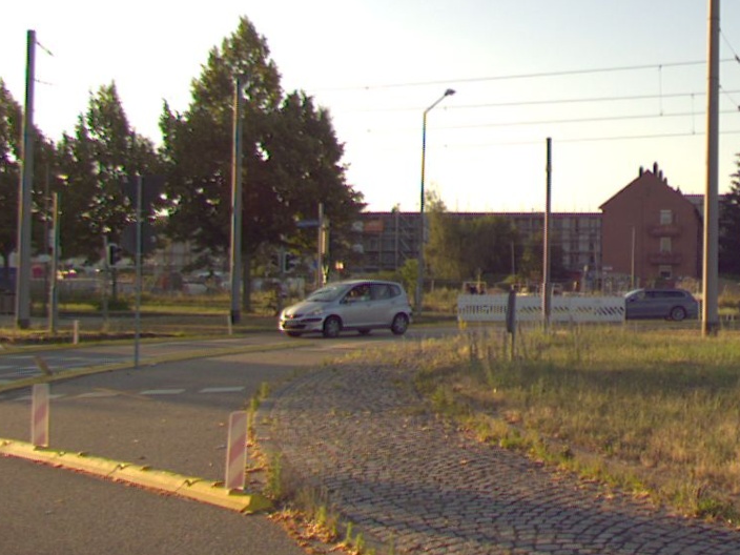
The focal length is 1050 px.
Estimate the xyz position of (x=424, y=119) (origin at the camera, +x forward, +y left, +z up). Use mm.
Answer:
(50126, -2681, 7280)

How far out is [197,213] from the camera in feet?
187

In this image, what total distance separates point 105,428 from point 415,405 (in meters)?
3.03

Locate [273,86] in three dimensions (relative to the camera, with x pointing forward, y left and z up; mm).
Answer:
(57978, 4849, 9907)

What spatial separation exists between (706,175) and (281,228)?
3564cm

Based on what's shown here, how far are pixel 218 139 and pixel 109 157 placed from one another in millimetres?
7847

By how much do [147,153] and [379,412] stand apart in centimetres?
5549

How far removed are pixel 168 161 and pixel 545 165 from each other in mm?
38004

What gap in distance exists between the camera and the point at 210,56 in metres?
58.2

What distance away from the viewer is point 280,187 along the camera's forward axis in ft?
176

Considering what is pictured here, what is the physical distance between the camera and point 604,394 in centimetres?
1040

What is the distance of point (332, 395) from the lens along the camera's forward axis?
1247cm

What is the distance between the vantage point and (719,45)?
2200cm

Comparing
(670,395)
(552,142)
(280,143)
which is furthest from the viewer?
(280,143)

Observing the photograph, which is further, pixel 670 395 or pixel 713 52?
pixel 713 52

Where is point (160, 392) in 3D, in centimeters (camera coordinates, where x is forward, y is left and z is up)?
(1475, 264, -146)

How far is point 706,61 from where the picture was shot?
21.9m

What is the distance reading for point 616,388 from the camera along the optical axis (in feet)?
35.7

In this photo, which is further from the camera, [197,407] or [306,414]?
[197,407]

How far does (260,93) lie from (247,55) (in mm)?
2187

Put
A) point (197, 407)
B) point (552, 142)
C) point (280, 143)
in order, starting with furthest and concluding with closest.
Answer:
point (280, 143)
point (552, 142)
point (197, 407)

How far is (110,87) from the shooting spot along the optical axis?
6505 centimetres

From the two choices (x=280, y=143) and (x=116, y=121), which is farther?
(x=116, y=121)
